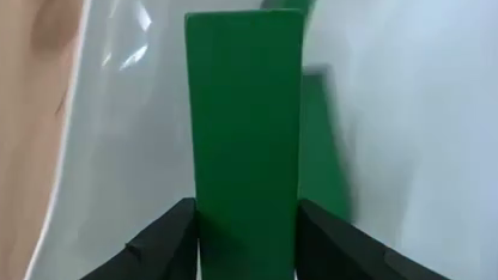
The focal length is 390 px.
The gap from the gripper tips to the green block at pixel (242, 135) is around 3.1 centimeters.
